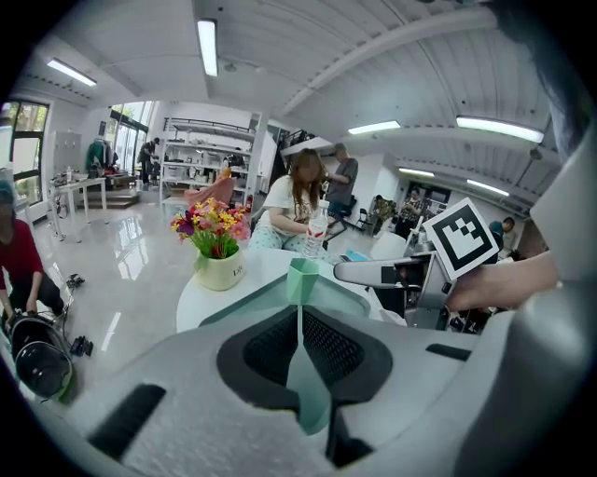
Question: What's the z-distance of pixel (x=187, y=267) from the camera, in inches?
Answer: ~45.8 in

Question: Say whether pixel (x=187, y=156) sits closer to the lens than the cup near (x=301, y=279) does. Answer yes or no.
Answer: no

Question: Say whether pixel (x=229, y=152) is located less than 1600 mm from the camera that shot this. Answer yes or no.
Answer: no

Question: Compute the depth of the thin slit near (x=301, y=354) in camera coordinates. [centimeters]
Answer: ~19.1 cm

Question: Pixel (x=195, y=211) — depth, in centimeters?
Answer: ~21.4 cm

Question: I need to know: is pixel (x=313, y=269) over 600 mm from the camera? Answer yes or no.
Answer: no

